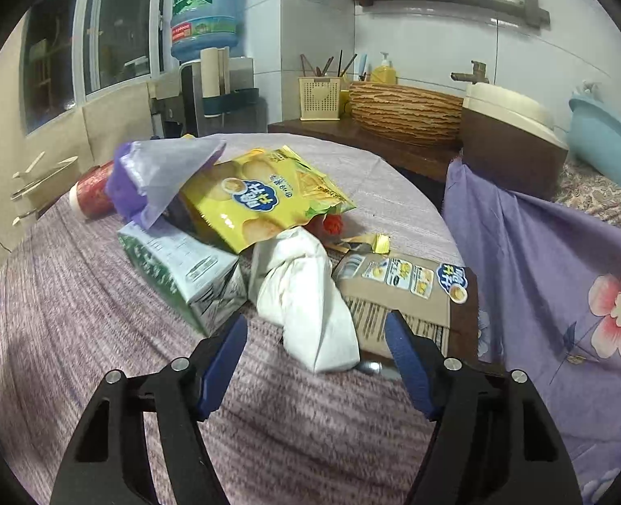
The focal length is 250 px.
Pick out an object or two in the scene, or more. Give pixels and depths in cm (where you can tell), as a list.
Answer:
- cream lid [507, 103]: 26.2 cm
- purple floral cloth [559, 272]
- blue basin [604, 133]
- yellow snack bag [259, 198]: 18.8 cm
- crumpled white tissue [307, 296]: 13.9 cm
- green carton [181, 272]: 13.7 cm

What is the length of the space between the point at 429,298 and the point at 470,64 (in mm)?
900

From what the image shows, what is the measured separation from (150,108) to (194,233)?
3.389ft

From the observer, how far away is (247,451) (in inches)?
3.89

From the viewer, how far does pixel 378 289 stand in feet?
0.526

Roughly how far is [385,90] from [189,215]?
1.650ft

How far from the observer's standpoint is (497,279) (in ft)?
1.234

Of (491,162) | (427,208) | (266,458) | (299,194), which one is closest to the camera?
(266,458)

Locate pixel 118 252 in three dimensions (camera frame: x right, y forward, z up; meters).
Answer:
(-0.218, 0.222, -0.001)

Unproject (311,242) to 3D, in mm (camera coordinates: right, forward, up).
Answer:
(1, 158, 6)

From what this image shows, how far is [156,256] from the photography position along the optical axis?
0.478 feet

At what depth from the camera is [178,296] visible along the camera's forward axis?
0.129m

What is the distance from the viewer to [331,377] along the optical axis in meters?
0.136

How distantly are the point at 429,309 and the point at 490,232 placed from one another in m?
0.345

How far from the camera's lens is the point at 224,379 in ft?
0.267

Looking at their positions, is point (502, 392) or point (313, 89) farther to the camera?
point (313, 89)

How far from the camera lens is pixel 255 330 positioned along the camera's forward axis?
16.1 cm

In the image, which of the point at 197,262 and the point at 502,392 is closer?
the point at 502,392
